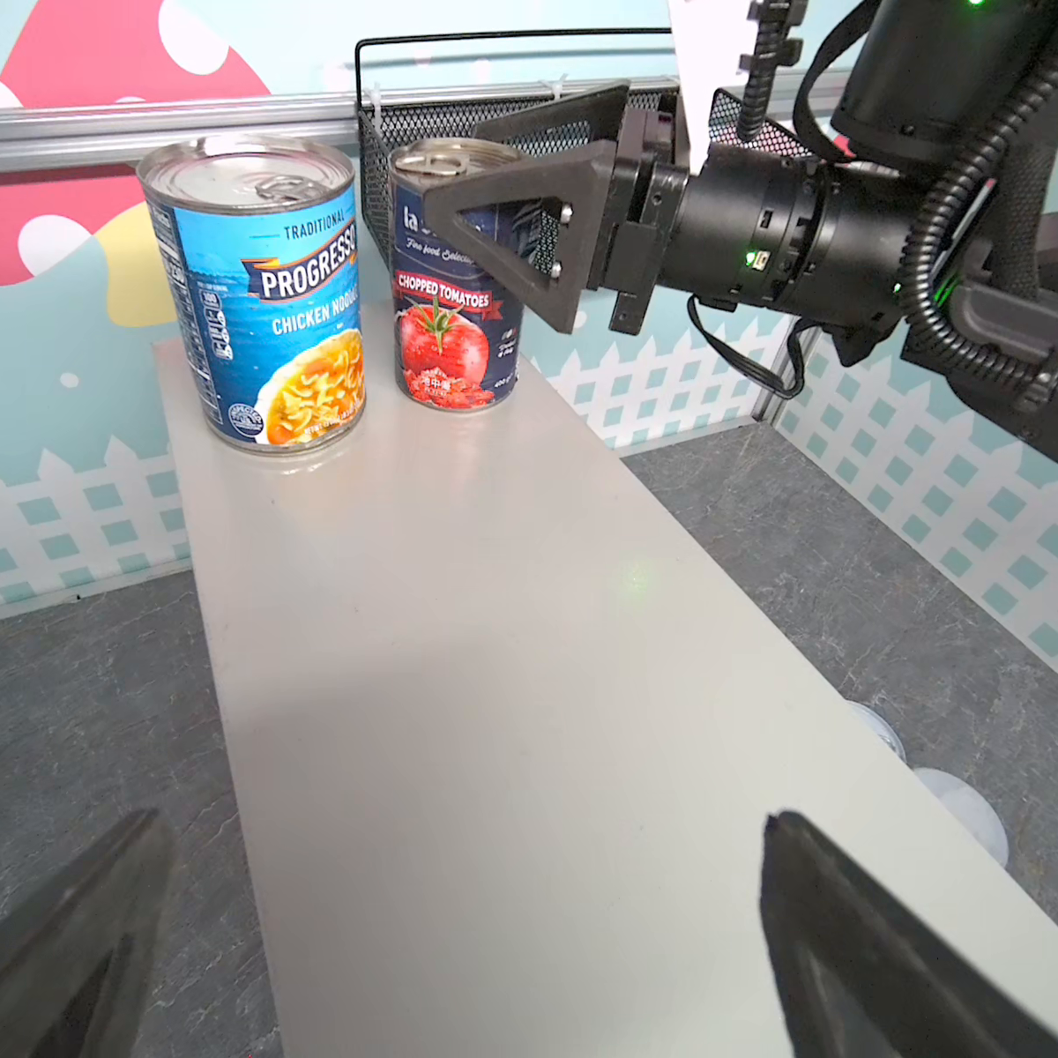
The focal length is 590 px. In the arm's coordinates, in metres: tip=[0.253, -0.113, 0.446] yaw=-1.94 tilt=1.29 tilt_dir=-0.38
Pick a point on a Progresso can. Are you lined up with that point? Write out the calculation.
Progresso can: at (252, 200)
Spot straight below the gripper: (440, 985)
Gap right in the picture ≈ -0.077 m
Gap up in the picture ≈ 0.203 m
Picture right, in the arm's axes = (cos(yaw), sin(yaw)) = (cos(-1.94), sin(-1.94)) = (-0.361, -0.933)
Picture up, in the arm's axes = (-sin(yaw), cos(yaw)) = (0.933, -0.361)
Move = gap right * picture right + gap up * picture up = -0.077 * (-0.361, -0.933) + 0.203 * (0.933, -0.361) = (0.217, -0.001) m
New position = tip + move = (0.253, -0.113) + (0.217, -0.001) = (0.470, -0.114) m
Distance to move = sqrt(0.217^2 + (-0.001)^2) = 0.217 m
Lined up (within 0.02 m)? 0.217 >= 0.02, so no
